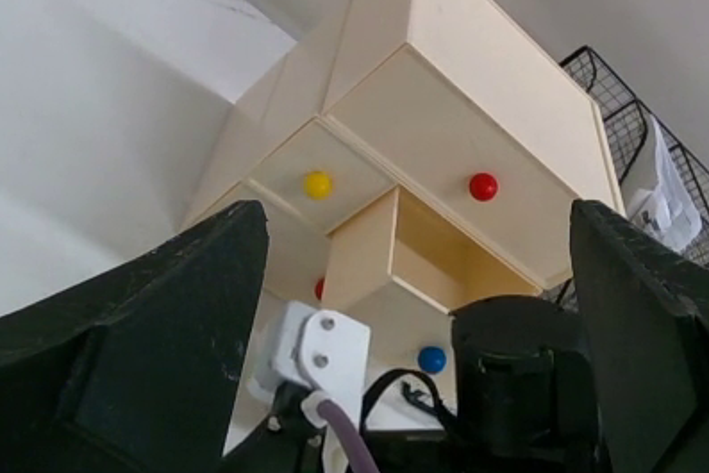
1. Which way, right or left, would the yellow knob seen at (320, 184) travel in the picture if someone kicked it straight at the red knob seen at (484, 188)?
Right
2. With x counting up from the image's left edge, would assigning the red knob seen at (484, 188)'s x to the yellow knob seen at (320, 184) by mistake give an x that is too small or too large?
Too large
